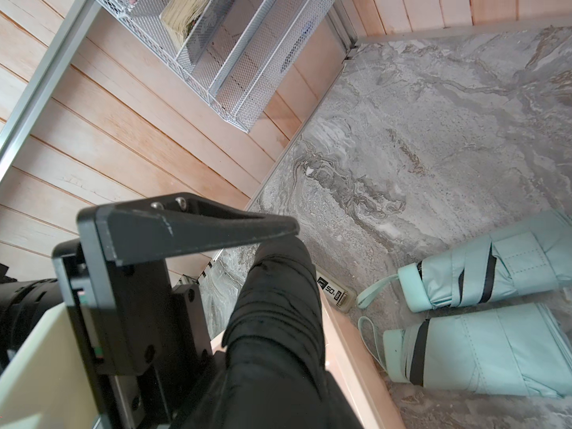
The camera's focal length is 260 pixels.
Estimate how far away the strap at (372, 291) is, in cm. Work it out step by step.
True size ~ 6.4 cm
Opposite edges: (357, 306), (390, 275)
Size in the image = sqrt((390 - 357)**2 + (306 - 275)**2) = 45 px
Distance = focal length * true size / size in the image = 260 * 6.4 / 45 = 37.0 cm
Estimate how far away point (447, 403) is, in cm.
28.4
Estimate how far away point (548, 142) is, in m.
0.309
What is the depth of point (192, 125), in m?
0.593
